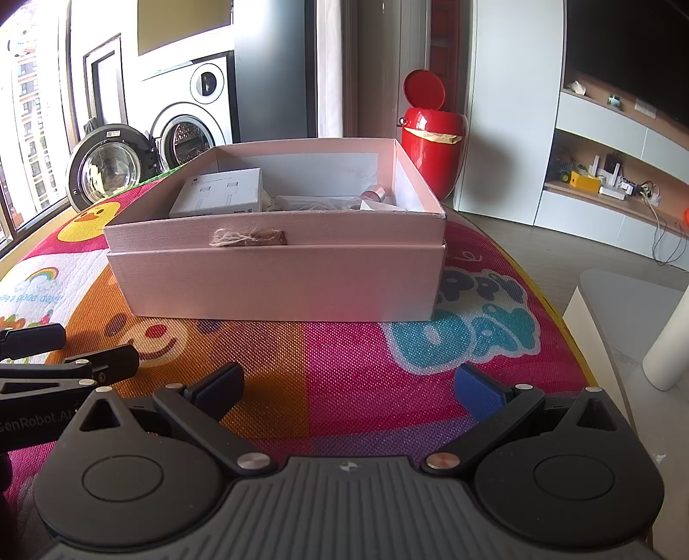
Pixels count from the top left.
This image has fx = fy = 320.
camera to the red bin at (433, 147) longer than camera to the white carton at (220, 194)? yes
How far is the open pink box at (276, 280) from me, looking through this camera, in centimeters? Estimated at 16.7 cm.
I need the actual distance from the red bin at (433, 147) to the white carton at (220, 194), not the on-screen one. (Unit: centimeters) Just about 101.4 cm.
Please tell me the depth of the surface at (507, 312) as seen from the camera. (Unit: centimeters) 19.4 cm from the camera.
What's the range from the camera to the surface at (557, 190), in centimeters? About 136.5 cm from the camera.
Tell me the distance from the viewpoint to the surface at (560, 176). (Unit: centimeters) Estimated at 141.0 cm.
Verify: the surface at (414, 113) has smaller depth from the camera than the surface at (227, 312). no
